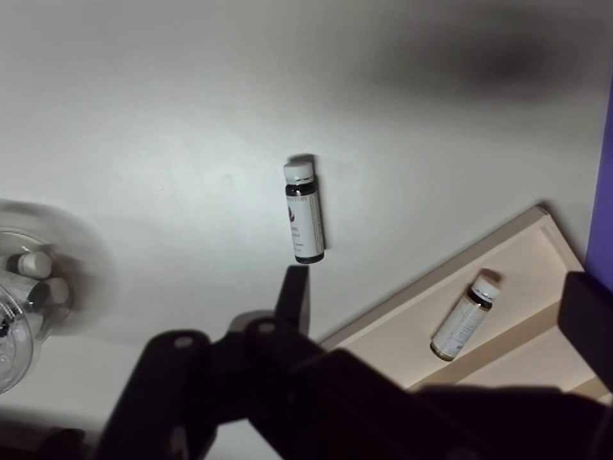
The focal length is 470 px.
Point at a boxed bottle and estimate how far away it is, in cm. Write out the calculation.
Location: (462, 323)
Edge pixels: (438, 356), (495, 274)
Size in the image = √((495 - 438)² + (356 - 274)²) = 100 px
Real size ≈ 8.5 cm
Depth = focal length × real size / size in the image = 470 × 8.5 / 100 = 40.0 cm
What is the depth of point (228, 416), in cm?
11.5
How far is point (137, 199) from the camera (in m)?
0.374
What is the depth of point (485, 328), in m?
0.411
